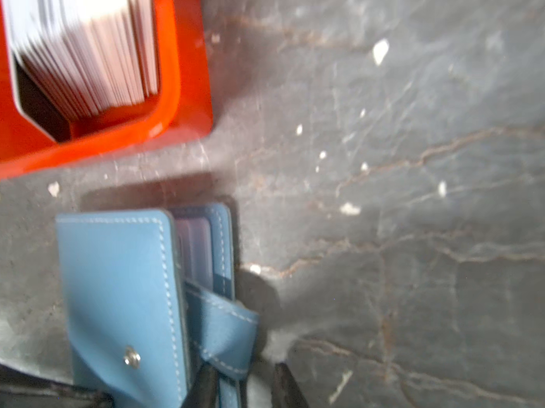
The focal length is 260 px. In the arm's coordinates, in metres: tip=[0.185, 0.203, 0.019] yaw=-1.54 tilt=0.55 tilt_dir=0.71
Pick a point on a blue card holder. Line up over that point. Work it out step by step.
Blue card holder: at (133, 304)
Going straight down, the gripper lands at: (243, 372)
Error right in the picture ≈ -0.040 m
Error up in the picture ≈ 0.022 m
Picture right, in the arm's axes = (cos(yaw), sin(yaw)) = (cos(-1.54), sin(-1.54)) = (0.031, -1.000)
Picture up, in the arm's axes = (-sin(yaw), cos(yaw)) = (1.000, 0.031)
Move = error right * picture right + error up * picture up = -0.040 * (0.031, -1.000) + 0.022 * (1.000, 0.031) = (0.021, 0.041) m
Goal = tip + move = (0.185, 0.203) + (0.021, 0.041) = (0.206, 0.244) m
Length of the move = sqrt(0.021^2 + 0.041^2) = 0.046 m
Lined up to begin with (within 0.02 m)? 0.046 >= 0.02, so no
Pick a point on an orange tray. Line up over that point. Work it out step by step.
Orange tray: at (1, 147)
Going straight down, the gripper lands at: (243, 372)
Error right in the picture ≈ -0.092 m
Error up in the picture ≈ 0.080 m
Picture right, in the arm's axes = (cos(yaw), sin(yaw)) = (cos(-1.54), sin(-1.54)) = (0.031, -1.000)
Picture up, in the arm's axes = (-sin(yaw), cos(yaw)) = (1.000, 0.031)
Move = error right * picture right + error up * picture up = -0.092 * (0.031, -1.000) + 0.080 * (1.000, 0.031) = (0.077, 0.094) m
Goal = tip + move = (0.185, 0.203) + (0.077, 0.094) = (0.262, 0.297) m
Length of the move = sqrt(0.077^2 + 0.094^2) = 0.122 m
Lined up to begin with (within 0.02 m)? 0.122 >= 0.02, so no
